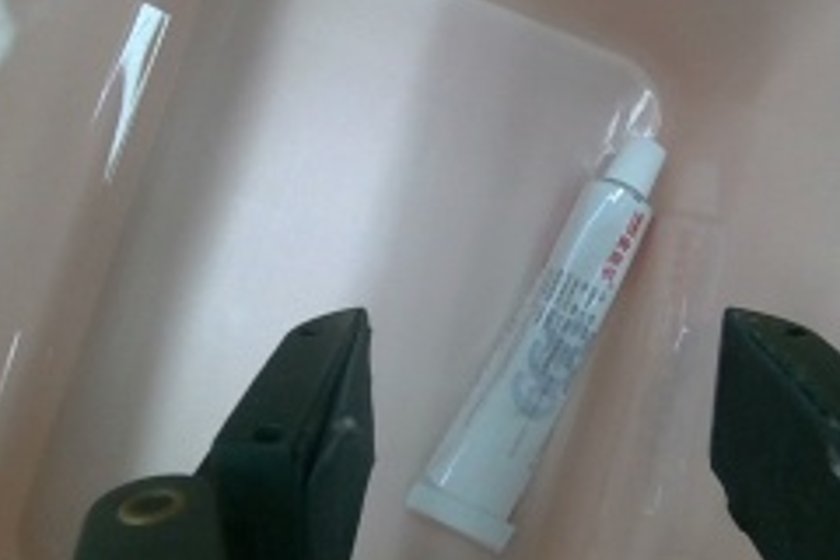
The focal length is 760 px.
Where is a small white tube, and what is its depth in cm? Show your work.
Location: (589, 260)
Edges: (452, 529), (648, 138)
Size in the image = sqrt((648 - 452)**2 + (529 - 138)**2) = 437 px
Real size ~ 13.2 cm
Depth = focal length * real size / size in the image = 760 * 13.2 / 437 = 23.0 cm
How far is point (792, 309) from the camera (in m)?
0.148
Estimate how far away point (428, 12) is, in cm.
23.4
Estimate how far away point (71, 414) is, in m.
0.211
